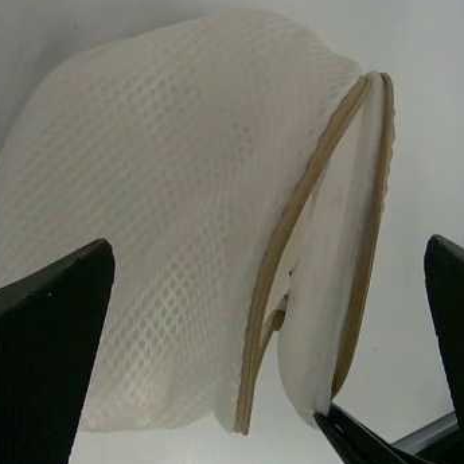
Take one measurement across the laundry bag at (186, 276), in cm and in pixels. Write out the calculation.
Physical span: about 17.9 cm
Edges: (184, 425), (192, 21)
Span in the image = sqrt((192 - 184)^2 + (425 - 21)^2) = 404 px
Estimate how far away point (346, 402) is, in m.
0.395
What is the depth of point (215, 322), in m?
0.213
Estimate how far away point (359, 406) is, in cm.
40.7
